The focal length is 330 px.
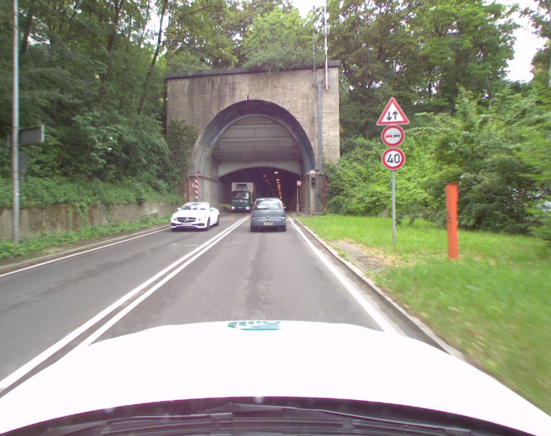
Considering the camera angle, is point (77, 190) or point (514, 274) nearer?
point (514, 274)

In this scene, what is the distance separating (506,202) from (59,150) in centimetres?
1821

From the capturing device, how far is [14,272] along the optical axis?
22.4 ft

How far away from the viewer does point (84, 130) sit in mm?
13768

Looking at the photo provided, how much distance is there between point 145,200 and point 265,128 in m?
17.3

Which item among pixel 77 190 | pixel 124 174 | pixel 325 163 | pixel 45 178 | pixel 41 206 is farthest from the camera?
pixel 325 163

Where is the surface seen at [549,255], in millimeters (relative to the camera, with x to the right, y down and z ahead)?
(5737, 738, 7531)

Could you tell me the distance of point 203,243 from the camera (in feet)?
37.5

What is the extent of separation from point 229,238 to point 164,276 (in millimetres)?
6243

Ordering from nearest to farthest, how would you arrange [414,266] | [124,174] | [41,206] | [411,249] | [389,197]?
[414,266]
[411,249]
[41,206]
[124,174]
[389,197]

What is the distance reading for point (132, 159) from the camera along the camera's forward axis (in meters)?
21.0

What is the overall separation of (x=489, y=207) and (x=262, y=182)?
178 feet

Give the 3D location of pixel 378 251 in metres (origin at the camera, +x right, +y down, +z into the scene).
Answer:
(2.67, 0.84, 9.03)

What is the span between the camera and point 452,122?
14.7m

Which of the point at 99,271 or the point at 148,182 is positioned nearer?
the point at 99,271

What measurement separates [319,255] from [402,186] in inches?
640

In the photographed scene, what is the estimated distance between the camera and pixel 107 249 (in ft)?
33.1

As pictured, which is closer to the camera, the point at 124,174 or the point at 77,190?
the point at 77,190

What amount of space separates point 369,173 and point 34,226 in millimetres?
22942

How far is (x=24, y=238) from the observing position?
954cm

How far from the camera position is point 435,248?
8784mm

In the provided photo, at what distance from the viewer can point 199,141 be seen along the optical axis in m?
29.4

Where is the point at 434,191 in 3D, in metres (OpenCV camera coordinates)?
(6.78, -1.18, 14.81)
